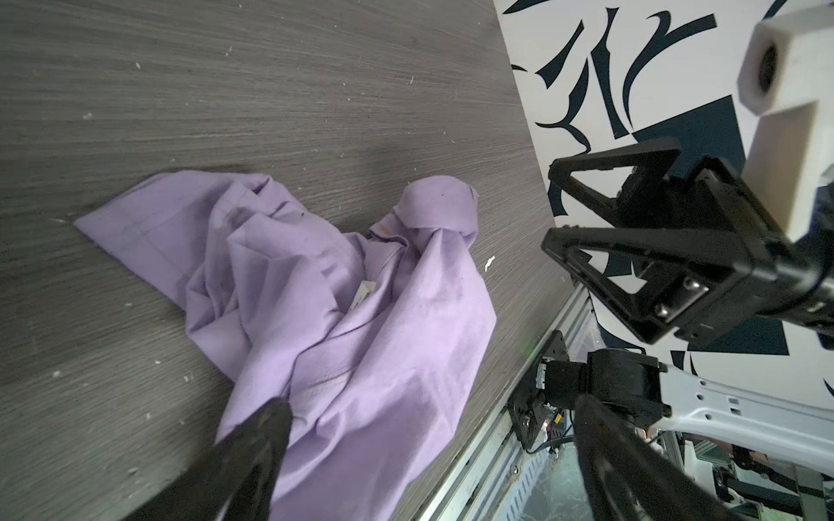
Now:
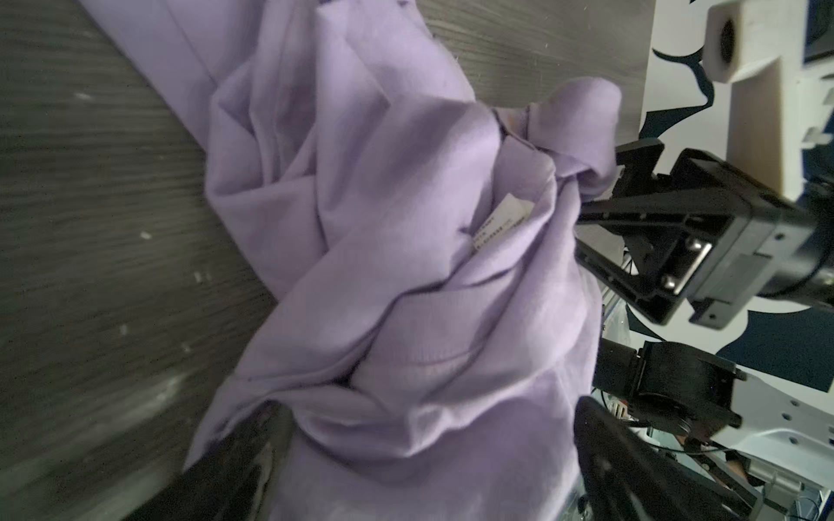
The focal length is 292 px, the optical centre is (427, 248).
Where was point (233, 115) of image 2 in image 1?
[196, 290]
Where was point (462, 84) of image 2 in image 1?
[325, 231]
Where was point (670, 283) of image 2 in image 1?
moved
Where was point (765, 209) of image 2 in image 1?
moved
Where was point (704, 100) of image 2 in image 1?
[584, 148]
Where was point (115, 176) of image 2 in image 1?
[142, 336]
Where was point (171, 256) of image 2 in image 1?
[171, 370]
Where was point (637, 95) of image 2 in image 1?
[528, 160]
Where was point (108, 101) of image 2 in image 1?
[139, 303]
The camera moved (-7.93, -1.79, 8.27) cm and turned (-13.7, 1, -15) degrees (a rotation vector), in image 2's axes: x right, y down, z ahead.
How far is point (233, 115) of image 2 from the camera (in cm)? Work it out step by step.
Same point in image 1: (196, 290)
Lens distortion: small
Corrected for the turn = (196, 290) rotated by (13.7, -1, 15) degrees = (189, 157)
Shift in x = 189 - 233 = -44 px
Pixels from centre = 189 - 427 = -238 px
Depth = (focal length × move right - pixels from centre × move ahead) / shift = (292 × (-7.93) - (-238) × 8.27) / (-44) = (-2315.56 - (-1968.26)) / (-44) = -347.3 / (-44) = 7.9 cm
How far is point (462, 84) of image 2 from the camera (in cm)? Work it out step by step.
Same point in image 1: (325, 231)
Lens distortion: small, but non-square pixels can throw off triangulation
Estimated depth ≈ 11.0 cm
